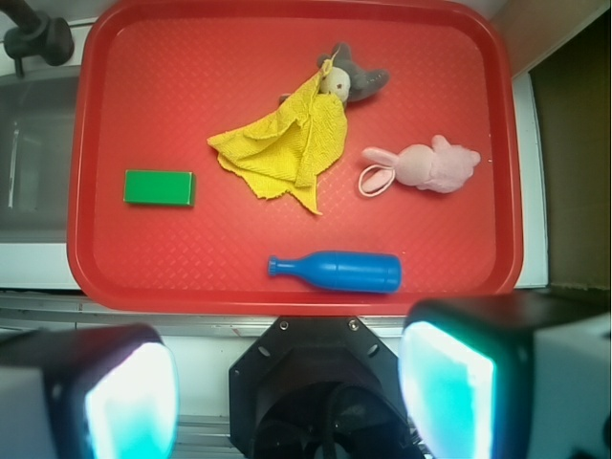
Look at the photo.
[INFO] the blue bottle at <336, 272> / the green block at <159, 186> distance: 0.168 meters.
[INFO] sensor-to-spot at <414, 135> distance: 0.287 meters.
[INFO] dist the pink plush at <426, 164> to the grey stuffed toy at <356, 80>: 0.091 meters.
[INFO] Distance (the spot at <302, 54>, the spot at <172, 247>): 0.214 meters.
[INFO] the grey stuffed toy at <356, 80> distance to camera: 0.258 meters.
